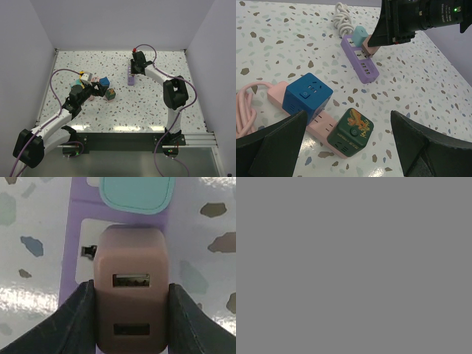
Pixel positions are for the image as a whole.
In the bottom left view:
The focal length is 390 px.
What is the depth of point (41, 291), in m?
0.231
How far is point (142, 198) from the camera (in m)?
0.144
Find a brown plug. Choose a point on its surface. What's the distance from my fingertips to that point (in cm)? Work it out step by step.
Where the fingertips would meet: pixel (132, 293), depth ~ 14.9 cm
Brown plug: pixel (128, 272), depth ~ 13.1 cm
Ahead = object depth - fingertip depth = 13.1 - 14.9 = -1.8 cm
Right of the fingertips ~ -0.1 cm
Down from the fingertips ~ -0.9 cm
Straight-line distance = sqrt(ahead**2 + right**2 + down**2) = sqrt((-1.8)**2 + (-0.1)**2 + (-0.9)**2) = 2.0 cm
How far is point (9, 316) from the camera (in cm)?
23.6
